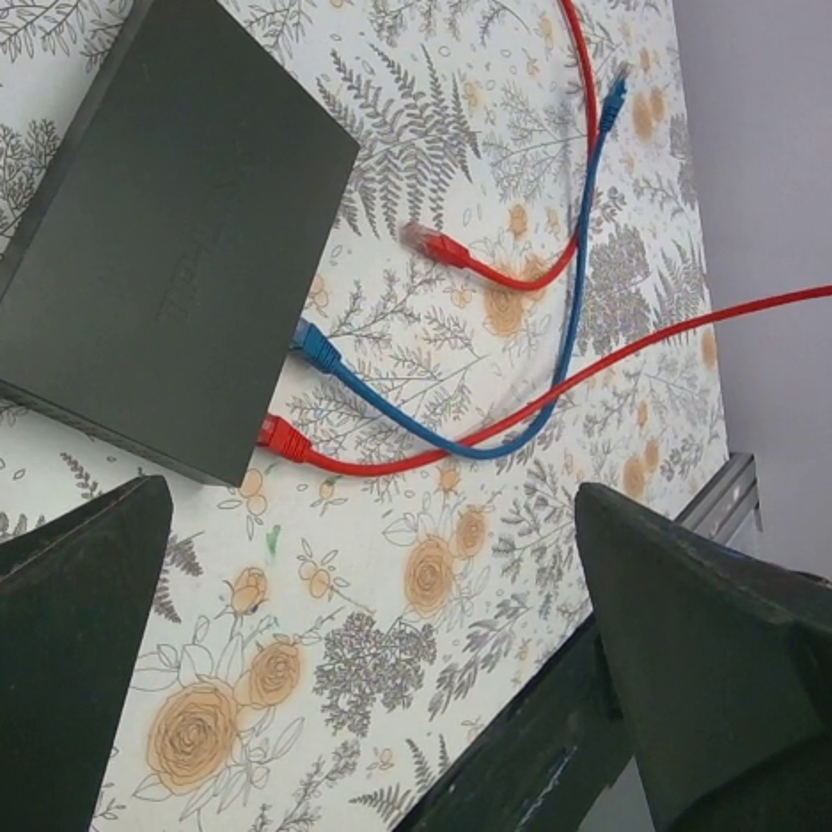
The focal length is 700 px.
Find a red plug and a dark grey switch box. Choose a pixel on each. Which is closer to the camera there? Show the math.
Red plug: at (277, 437), depth ~ 27.9 cm
Dark grey switch box: at (135, 316), depth ~ 22.6 cm
Depths: 22.6 < 27.9
Closer to the camera: dark grey switch box
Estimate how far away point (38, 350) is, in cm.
20.3
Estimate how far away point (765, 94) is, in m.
0.652
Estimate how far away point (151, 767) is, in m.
0.254
